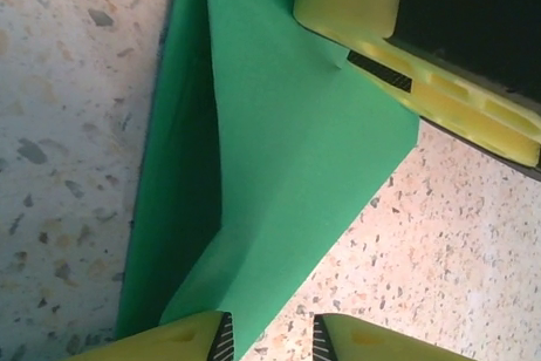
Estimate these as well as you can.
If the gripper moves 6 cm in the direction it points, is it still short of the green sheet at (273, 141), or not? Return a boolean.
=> False
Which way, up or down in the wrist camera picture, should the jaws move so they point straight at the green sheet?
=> up
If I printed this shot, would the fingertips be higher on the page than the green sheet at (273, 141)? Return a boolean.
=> False
